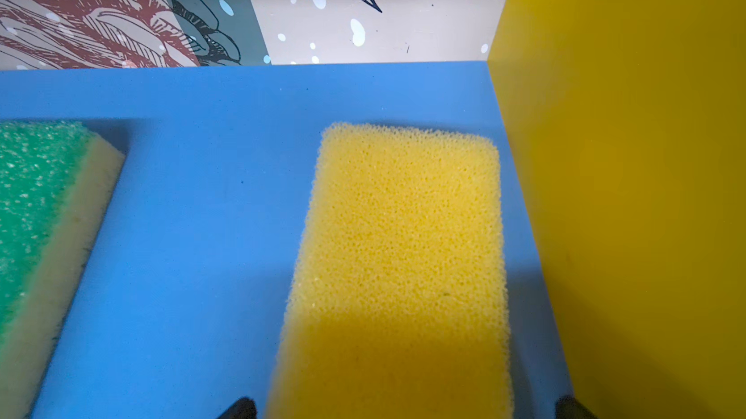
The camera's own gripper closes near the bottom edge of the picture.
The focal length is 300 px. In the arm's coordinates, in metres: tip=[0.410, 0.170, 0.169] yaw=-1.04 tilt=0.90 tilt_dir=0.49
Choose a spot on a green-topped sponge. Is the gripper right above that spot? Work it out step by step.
Green-topped sponge: pixel (49, 168)
Spot straight below the gripper: (401, 408)
Offset right in the image ~ -0.133 m
Offset up in the image ~ 0.078 m
Image right, in the arm's axes = (cos(yaw), sin(yaw)) = (cos(-1.04), sin(-1.04)) = (0.506, -0.862)
Image up, in the arm's axes = (-sin(yaw), cos(yaw)) = (0.862, 0.506)
Move = offset right * image right + offset up * image up = -0.133 * (0.506, -0.862) + 0.078 * (0.862, 0.506) = (0.000, 0.154) m
Goal = tip + move = (0.410, 0.170) + (0.000, 0.154) = (0.410, 0.324) m
Distance to move = sqrt(0.000**2 + 0.154**2) = 0.154 m
Lined up (within 0.02 m)? 0.154 >= 0.02, so no
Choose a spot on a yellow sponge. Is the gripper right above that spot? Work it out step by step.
Yellow sponge: pixel (368, 317)
Spot straight below the gripper: (401, 408)
Offset right in the image ~ -0.012 m
Offset up in the image ~ 0.027 m
Image right, in the arm's axes = (cos(yaw), sin(yaw)) = (cos(-1.04), sin(-1.04)) = (0.506, -0.862)
Image up, in the arm's axes = (-sin(yaw), cos(yaw)) = (0.862, 0.506)
Move = offset right * image right + offset up * image up = -0.012 * (0.506, -0.862) + 0.027 * (0.862, 0.506) = (0.017, 0.024) m
Goal = tip + move = (0.410, 0.170) + (0.017, 0.024) = (0.427, 0.194) m
Distance to move = sqrt(0.017**2 + 0.024**2) = 0.029 m
Lined up (within 0.02 m)? 0.029 >= 0.02, so no
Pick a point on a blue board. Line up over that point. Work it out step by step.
Blue board: pixel (168, 347)
Spot straight below the gripper: (401, 408)
Offset right in the image ~ -0.085 m
Offset up in the image ~ 0.020 m
Image right, in the arm's axes = (cos(yaw), sin(yaw)) = (cos(-1.04), sin(-1.04)) = (0.506, -0.862)
Image up, in the arm's axes = (-sin(yaw), cos(yaw)) = (0.862, 0.506)
Move = offset right * image right + offset up * image up = -0.085 * (0.506, -0.862) + 0.020 * (0.862, 0.506) = (-0.026, 0.083) m
Goal = tip + move = (0.410, 0.170) + (-0.026, 0.083) = (0.384, 0.253) m
Distance to move = sqrt((-0.026)**2 + 0.083**2) = 0.087 m
Lined up to begin with (within 0.02 m)? 0.087 >= 0.02, so no
